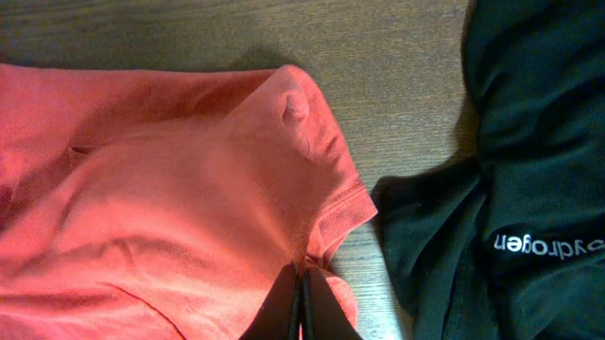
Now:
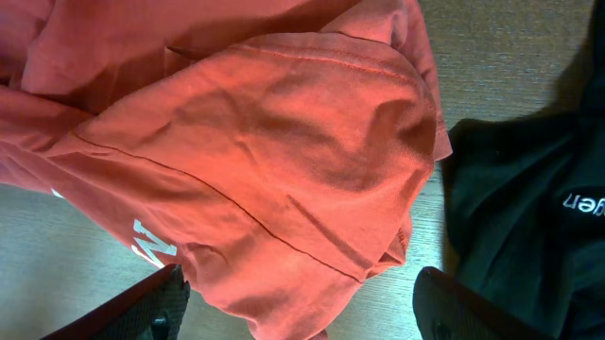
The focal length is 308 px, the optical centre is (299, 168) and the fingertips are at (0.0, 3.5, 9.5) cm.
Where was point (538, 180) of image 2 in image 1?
[463, 227]
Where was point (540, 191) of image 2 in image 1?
[467, 237]
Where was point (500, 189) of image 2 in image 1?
[431, 241]
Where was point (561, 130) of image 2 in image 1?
[468, 176]
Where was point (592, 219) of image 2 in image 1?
[523, 257]
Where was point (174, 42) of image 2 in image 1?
[79, 142]
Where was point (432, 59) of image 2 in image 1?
[338, 127]
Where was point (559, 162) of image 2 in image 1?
[476, 206]
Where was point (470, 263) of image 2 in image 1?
[422, 325]
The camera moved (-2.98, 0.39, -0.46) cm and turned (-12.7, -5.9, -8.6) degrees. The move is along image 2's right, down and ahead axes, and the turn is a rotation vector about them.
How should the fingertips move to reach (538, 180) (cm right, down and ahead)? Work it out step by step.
Match in image 1: (463, 227)
Lens distortion: small
Without the rotation = (463, 227) rotated by (12.7, 5.9, 8.6) degrees = (495, 187)
Parallax in x = 495 - 538 = -43 px
Pixels from centre = 495 - 299 = 196 px
Depth = (focal length * move right - pixels from centre * move ahead) / parallax = (308 * (-2.98) - 196 * (-0.46)) / (-43) = (-917.84 - (-90.16)) / (-43) = -827.68 / (-43) = 19.2 cm
Right of the camera ~ 15.1 cm
Down from the camera ~ 0.8 cm
From the fingertips = (right, down, depth) - fingertips = (15.1, 0.8, 19.2) - (0.0, 3.5, 9.5) = (15.1, -2.7, 9.7) cm
Between the fingers? no
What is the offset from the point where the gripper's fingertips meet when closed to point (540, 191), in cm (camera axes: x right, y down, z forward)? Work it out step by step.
Match in image 1: (467, 237)
Lens distortion: small
Without the rotation = (467, 237) rotated by (12.7, 5.9, 8.6) degrees = (496, 197)
Parallax in x = 496 - 540 = -44 px
Pixels from centre = 496 - 299 = 197 px
Depth = (focal length * move right - pixels from centre * move ahead) / parallax = (308 * (-2.98) - 197 * (-0.46)) / (-44) = (-917.84 - (-90.62)) / (-44) = -827.22 / (-44) = 18.8 cm
Right of the camera ~ 14.9 cm
Down from the camera ~ 1.4 cm
From the fingertips = (right, down, depth) - fingertips = (14.9, 1.4, 18.8) - (0.0, 3.5, 9.5) = (14.9, -2.1, 9.3) cm
Between the fingers? no
